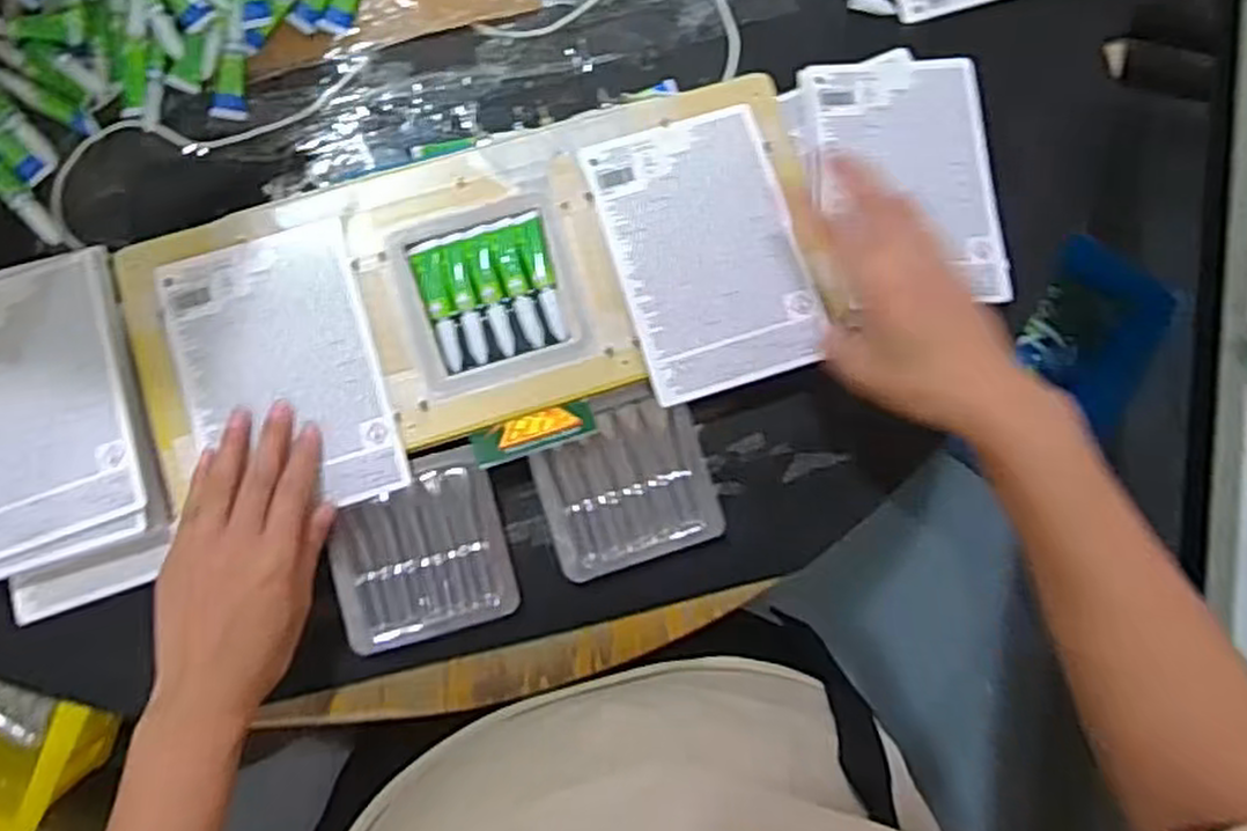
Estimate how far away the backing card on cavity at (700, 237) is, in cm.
54.1
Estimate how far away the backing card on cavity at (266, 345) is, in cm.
52.0
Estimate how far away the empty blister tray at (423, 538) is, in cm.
53.0
